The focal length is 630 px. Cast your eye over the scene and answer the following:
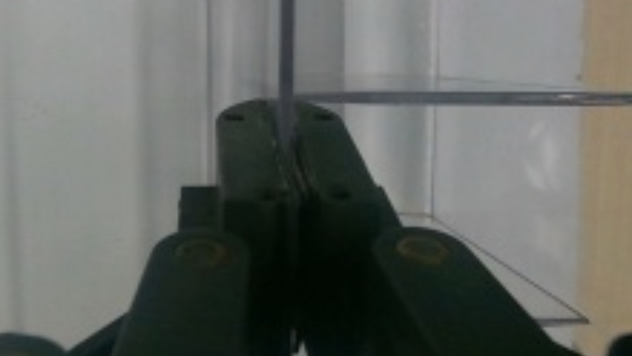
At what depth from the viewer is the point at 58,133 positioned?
17.0 cm

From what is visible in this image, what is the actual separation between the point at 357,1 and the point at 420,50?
1.23 inches

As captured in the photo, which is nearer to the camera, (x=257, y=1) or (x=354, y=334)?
(x=354, y=334)

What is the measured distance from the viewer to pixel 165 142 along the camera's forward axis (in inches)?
7.35

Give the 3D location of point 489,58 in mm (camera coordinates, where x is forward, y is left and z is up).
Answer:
(242, -64, 45)

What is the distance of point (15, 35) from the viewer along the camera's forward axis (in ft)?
0.523

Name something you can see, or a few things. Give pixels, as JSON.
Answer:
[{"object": "clear plastic organizer", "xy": [484, 15]}]

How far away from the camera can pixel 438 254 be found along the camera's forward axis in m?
0.076

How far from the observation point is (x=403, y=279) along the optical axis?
7.0cm

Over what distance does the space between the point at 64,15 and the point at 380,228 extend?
0.126 metres

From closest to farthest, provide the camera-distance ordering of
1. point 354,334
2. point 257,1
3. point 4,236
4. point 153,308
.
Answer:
point 153,308 < point 354,334 < point 4,236 < point 257,1

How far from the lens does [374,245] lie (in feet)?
0.248

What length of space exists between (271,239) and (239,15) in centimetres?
12.8

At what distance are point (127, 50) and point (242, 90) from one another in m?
0.039

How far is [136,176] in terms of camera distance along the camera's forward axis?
18.4 cm

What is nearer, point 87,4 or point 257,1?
point 87,4

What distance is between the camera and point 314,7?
20.4 centimetres

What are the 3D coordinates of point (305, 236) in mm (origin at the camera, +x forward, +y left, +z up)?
(82, 2, -7)
